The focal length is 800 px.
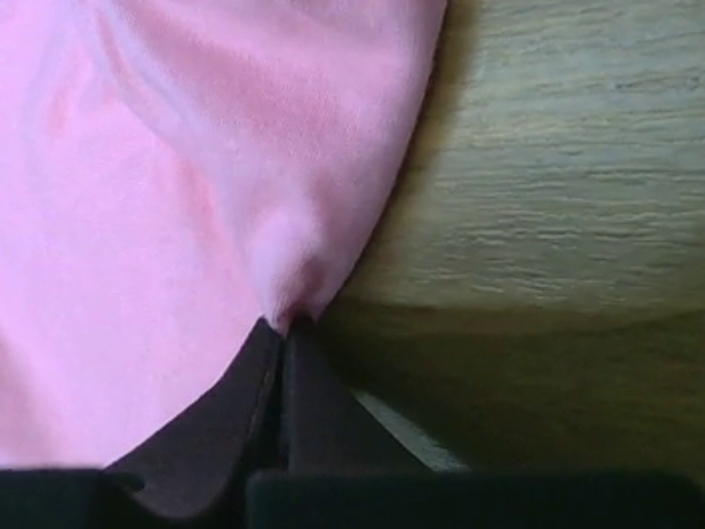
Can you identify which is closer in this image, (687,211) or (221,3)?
(687,211)

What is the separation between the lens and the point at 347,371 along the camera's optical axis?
150 millimetres

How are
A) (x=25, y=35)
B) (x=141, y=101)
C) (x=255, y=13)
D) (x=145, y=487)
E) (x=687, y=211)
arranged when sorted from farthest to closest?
(x=25, y=35)
(x=141, y=101)
(x=255, y=13)
(x=687, y=211)
(x=145, y=487)

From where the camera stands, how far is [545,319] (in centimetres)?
12.1

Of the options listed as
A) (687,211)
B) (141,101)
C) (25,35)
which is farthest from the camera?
(25,35)

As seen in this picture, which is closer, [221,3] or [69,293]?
[221,3]

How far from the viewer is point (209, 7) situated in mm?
130

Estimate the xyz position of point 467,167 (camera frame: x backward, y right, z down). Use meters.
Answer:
(-0.123, 0.018, -0.015)

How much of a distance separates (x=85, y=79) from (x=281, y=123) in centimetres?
6.6

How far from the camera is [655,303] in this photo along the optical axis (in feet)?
0.36

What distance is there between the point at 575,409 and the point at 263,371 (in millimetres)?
47

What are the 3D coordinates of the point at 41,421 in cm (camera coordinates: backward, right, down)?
(-21.4, -8.5, 4.3)

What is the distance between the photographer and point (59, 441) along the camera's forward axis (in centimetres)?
21.1

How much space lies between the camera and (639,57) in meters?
0.10

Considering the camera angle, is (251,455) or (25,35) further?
(25,35)

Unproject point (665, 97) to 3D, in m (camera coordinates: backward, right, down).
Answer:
(-0.102, 0.040, -0.022)

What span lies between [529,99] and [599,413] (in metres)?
0.05

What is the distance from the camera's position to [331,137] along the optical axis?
12.6 cm

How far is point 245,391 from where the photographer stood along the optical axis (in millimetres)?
107

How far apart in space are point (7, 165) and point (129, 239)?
5.2cm

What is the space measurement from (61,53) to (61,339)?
73mm

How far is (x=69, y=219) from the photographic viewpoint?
0.616 feet
